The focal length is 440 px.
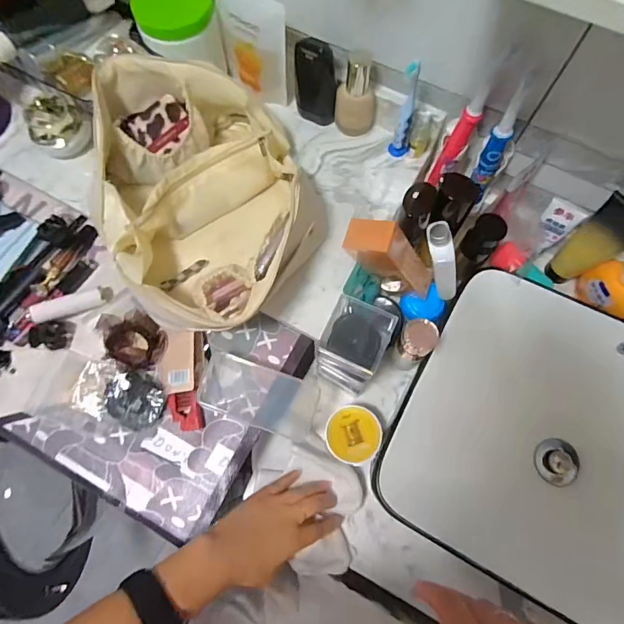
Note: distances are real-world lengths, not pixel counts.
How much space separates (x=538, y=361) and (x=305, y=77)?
0.47 meters

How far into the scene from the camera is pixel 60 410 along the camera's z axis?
1.592ft

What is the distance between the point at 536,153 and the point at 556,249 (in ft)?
0.50

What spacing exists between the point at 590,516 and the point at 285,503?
15.94 inches

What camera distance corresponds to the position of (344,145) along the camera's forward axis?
0.57 meters

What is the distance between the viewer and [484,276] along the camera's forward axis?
0.54m

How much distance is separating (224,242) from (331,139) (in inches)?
7.65

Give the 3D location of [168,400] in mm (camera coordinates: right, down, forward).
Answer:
(-161, 99, 489)

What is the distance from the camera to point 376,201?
54.0cm

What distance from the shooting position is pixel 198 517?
462 millimetres

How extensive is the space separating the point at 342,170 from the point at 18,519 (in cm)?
77.2

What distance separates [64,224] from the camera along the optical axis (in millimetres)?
548

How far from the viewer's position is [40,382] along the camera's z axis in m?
0.51

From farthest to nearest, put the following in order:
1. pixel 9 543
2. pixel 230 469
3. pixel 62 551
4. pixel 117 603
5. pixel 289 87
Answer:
pixel 62 551 → pixel 9 543 → pixel 289 87 → pixel 230 469 → pixel 117 603

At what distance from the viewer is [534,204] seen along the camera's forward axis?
0.56 metres

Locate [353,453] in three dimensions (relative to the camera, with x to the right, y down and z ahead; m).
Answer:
(0.048, 0.165, 0.512)

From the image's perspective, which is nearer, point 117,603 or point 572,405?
point 117,603

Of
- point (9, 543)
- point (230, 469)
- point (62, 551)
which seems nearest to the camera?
point (230, 469)

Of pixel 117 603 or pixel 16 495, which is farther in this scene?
pixel 16 495

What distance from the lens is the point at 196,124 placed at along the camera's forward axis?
50.3 centimetres

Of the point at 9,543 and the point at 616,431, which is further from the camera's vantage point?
the point at 9,543

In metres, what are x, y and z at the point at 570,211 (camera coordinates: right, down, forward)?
(0.298, -0.117, 0.505)

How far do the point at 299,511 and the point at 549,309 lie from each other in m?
0.40
